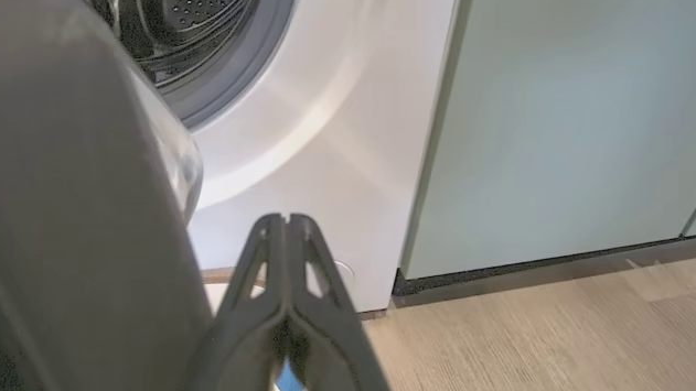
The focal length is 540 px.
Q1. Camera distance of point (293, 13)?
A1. 43.8 centimetres

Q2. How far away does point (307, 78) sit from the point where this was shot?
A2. 47.9 centimetres

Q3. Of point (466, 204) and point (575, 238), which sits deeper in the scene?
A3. point (575, 238)

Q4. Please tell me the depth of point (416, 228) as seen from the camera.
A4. 63.7 centimetres

